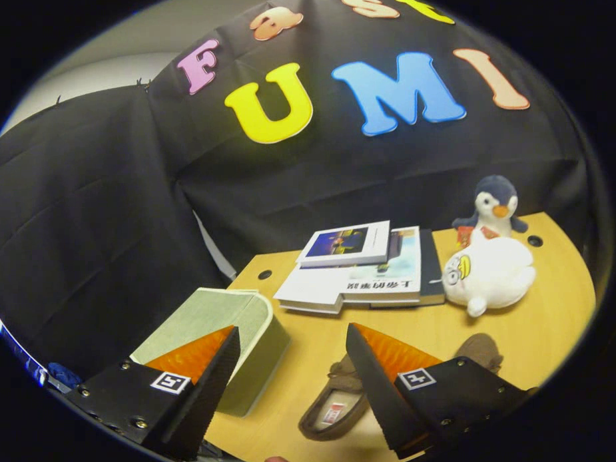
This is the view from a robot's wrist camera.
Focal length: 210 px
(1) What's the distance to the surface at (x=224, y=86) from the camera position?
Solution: 56.5 centimetres.
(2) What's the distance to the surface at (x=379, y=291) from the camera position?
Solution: 38.0 centimetres.
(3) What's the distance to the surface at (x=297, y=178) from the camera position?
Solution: 70.7 centimetres.
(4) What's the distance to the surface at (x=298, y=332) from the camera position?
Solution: 43.5 centimetres.
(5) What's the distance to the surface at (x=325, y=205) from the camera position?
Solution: 72.8 centimetres.
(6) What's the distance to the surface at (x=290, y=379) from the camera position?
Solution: 31.0 centimetres.
